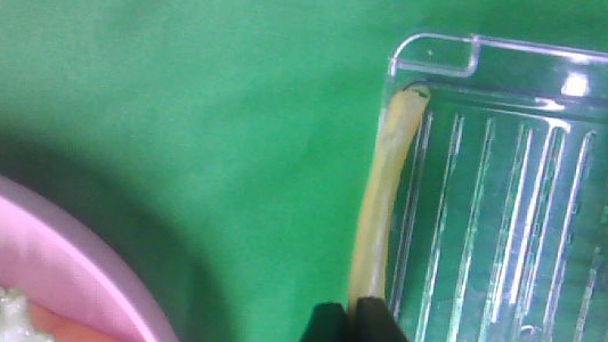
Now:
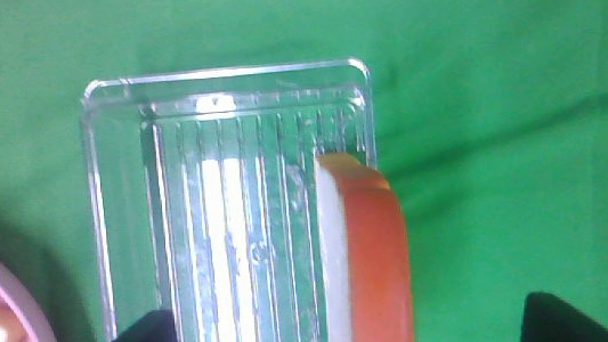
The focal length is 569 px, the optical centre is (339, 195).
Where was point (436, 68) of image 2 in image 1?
out of view
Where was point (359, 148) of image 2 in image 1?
out of view
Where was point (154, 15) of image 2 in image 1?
out of view
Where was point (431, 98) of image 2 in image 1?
out of view
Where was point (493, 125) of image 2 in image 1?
out of view
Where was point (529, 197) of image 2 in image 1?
out of view
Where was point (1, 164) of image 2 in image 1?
[163, 114]
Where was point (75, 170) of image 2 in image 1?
[282, 152]
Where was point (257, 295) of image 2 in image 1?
out of view
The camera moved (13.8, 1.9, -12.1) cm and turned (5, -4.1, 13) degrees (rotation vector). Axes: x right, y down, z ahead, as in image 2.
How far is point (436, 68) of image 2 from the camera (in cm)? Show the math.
Same point in image 1: out of view, so can't triangulate
Depth ≈ 30.0 cm
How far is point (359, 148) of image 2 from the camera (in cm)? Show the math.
Same point in image 1: out of view, so can't triangulate
Depth ≈ 30.7 cm
